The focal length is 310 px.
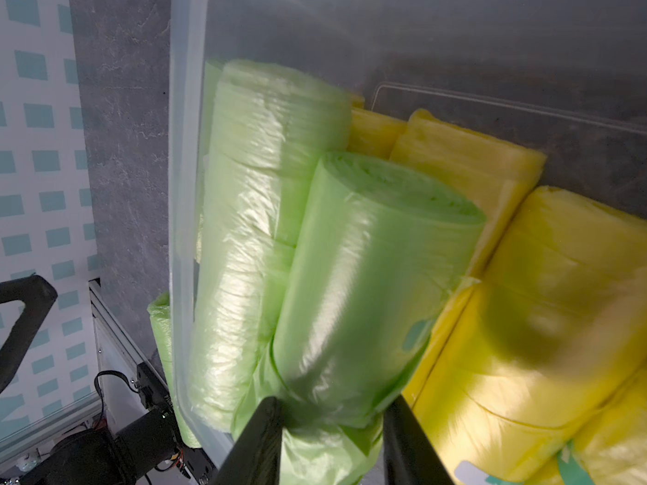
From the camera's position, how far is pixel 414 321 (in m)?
0.078

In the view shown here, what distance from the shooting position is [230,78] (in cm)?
9.5

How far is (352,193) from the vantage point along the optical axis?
7.3 cm

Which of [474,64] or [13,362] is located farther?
[13,362]

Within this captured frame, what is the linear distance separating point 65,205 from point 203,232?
0.537 m

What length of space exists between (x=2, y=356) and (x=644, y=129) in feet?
1.042

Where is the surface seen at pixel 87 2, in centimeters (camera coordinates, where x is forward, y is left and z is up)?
(35.2, 26.3, 25.0)

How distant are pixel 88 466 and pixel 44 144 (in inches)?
16.03

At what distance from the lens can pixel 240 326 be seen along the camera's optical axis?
117 millimetres

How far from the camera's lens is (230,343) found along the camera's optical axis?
121 millimetres

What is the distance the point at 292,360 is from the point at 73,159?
57.2 cm

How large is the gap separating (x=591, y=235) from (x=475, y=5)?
0.336 feet

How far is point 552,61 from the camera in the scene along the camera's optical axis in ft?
0.387

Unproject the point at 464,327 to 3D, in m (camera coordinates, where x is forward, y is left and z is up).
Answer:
(0.117, -0.054, -0.030)

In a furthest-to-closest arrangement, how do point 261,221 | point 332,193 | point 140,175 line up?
point 140,175 → point 261,221 → point 332,193

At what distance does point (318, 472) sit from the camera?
9.0 centimetres

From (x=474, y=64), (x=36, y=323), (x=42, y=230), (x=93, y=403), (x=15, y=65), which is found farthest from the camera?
(x=93, y=403)

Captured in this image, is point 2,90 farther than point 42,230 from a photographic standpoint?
No

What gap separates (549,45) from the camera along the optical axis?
0.386 ft

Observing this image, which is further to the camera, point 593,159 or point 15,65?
point 15,65

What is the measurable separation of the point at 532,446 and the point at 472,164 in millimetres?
90

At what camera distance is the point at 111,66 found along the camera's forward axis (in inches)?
13.70

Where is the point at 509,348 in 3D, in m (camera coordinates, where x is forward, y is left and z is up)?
(0.101, -0.062, -0.033)
